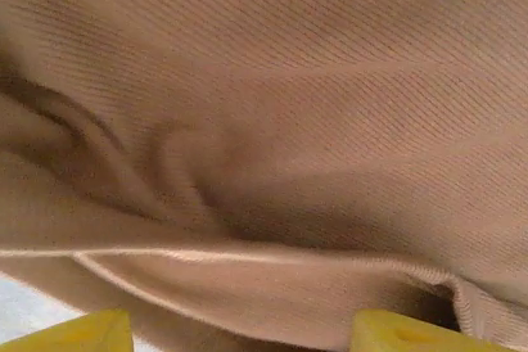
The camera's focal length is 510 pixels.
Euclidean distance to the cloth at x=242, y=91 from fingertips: 6.4 cm
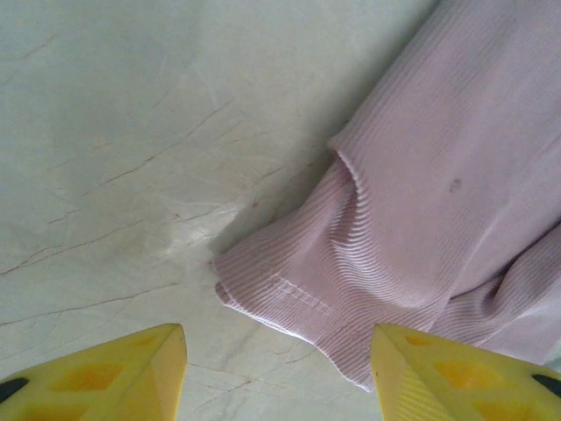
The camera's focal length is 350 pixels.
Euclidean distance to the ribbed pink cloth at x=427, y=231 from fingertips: 7.5 cm
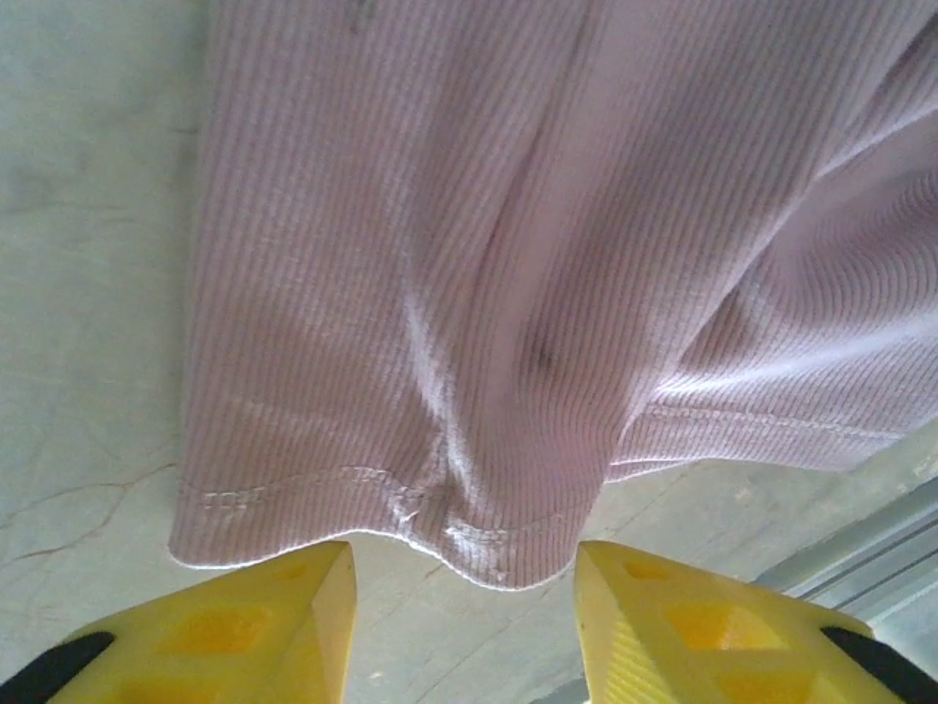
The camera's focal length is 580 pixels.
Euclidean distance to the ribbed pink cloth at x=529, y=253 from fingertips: 5.5 cm
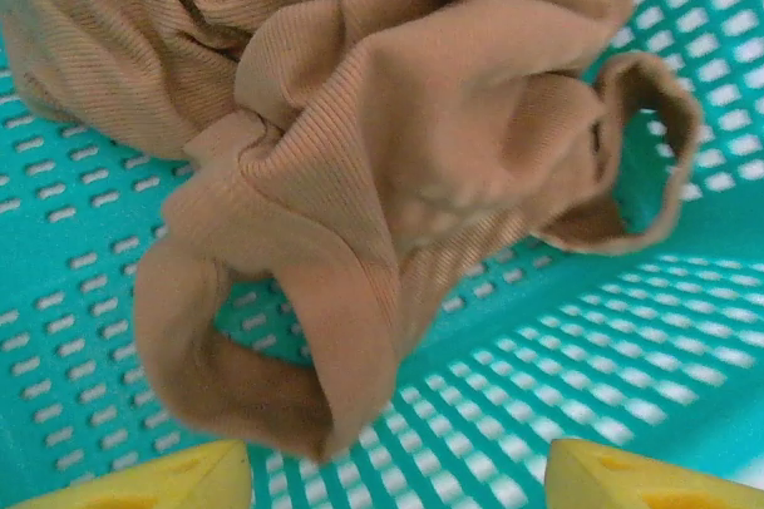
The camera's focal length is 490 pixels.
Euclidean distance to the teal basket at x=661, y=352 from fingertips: 10.1 cm
